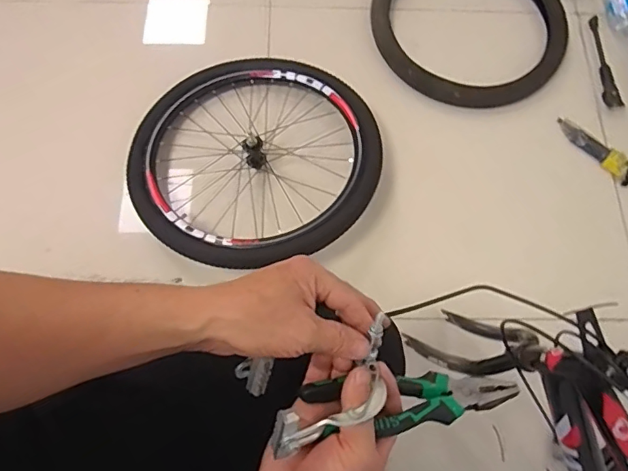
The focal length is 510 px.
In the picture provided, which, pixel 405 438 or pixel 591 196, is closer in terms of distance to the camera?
pixel 405 438

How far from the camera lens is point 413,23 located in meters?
1.261

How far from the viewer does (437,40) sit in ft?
4.086

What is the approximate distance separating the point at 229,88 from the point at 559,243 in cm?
81.4

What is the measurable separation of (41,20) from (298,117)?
801 mm

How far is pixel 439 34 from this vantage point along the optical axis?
4.104ft

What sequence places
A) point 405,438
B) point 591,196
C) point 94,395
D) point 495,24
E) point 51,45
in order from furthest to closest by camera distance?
point 51,45
point 495,24
point 591,196
point 405,438
point 94,395

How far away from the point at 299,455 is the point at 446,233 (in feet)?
2.487

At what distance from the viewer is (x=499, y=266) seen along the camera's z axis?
1045mm

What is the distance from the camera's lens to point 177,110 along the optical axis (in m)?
1.159

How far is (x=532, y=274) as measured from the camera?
1043mm

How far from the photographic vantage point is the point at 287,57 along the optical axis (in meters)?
1.217

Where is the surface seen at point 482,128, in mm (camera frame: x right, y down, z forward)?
(386, -245, 1165)

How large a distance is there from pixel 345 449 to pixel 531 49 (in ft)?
3.845

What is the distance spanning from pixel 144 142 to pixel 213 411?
2.400ft

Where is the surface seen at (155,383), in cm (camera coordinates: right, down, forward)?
(-15.8, 14.8, 50.8)

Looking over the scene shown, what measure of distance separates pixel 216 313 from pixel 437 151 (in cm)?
88.3

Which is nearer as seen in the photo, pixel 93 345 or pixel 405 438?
pixel 93 345

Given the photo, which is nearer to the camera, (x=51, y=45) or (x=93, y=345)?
(x=93, y=345)

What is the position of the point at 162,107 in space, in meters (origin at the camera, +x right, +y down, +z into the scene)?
(-0.341, -0.290, 1.147)

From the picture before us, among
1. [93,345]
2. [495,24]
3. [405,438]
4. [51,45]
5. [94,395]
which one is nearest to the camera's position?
[93,345]

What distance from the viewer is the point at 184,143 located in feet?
3.685

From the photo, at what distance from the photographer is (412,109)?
1.180m
